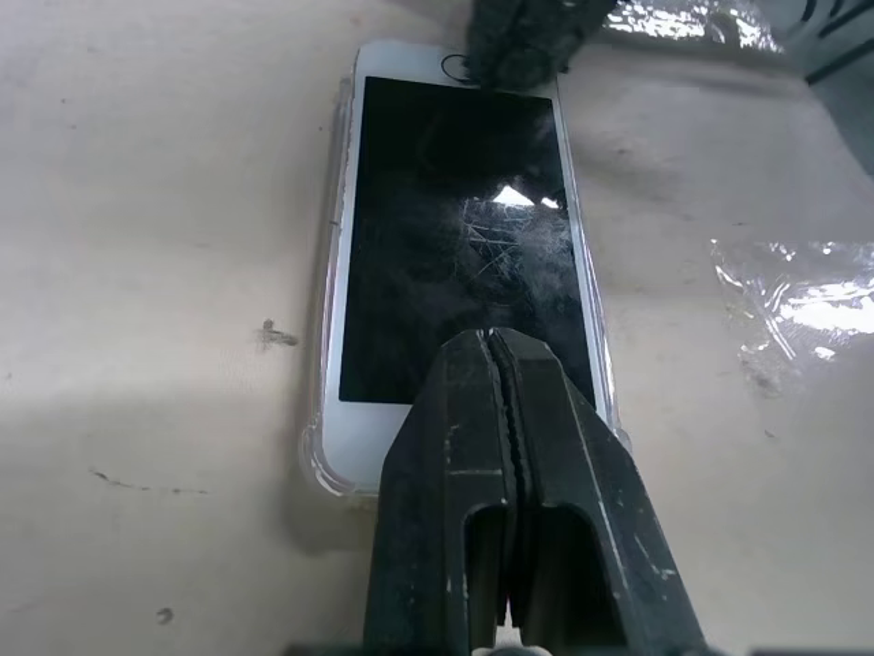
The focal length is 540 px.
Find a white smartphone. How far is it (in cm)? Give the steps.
Pixel: (462, 238)
Endpoints: (332, 264), (594, 284)
Apparent size = √((594 - 332)² + (284 - 264)²) = 263 px
Real size ≈ 5.7 cm
Depth = focal length × real size / apparent size = 540 × 5.7 / 263 = 11.7 cm
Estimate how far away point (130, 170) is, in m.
0.119
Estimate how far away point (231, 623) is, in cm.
8.0
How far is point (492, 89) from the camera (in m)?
0.141
